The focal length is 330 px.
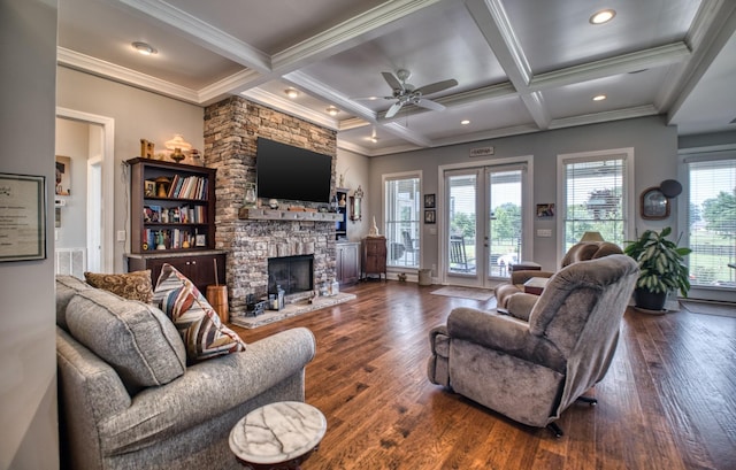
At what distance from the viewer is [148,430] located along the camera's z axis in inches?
45.5

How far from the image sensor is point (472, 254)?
6621 mm

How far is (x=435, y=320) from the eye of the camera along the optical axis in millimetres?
4328

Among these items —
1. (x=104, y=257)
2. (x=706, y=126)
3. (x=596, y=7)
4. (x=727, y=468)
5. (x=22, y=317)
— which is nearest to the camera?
(x=22, y=317)

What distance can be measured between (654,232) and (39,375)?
6418 millimetres

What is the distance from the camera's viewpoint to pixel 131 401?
46.6 inches

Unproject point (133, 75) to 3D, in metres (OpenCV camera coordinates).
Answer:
(-2.70, -1.84, 3.82)

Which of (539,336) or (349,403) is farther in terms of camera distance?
(349,403)

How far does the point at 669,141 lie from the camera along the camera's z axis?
16.1 ft

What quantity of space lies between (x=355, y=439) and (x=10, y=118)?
215cm

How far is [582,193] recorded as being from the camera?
18.1 ft

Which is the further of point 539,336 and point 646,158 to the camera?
point 646,158

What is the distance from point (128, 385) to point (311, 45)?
3101 millimetres

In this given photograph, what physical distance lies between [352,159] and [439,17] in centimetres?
469

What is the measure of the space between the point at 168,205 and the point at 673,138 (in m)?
7.18

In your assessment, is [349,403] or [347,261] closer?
[349,403]

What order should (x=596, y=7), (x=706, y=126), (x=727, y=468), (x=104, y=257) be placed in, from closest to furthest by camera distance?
(x=727, y=468) → (x=596, y=7) → (x=104, y=257) → (x=706, y=126)

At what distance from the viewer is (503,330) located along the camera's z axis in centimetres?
204

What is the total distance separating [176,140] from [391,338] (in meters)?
3.52

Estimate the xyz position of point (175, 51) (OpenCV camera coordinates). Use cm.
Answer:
(-195, -187, 336)

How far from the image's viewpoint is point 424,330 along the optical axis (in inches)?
154

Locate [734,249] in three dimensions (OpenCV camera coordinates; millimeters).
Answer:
(5581, 228, 5055)

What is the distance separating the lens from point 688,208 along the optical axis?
5336 millimetres
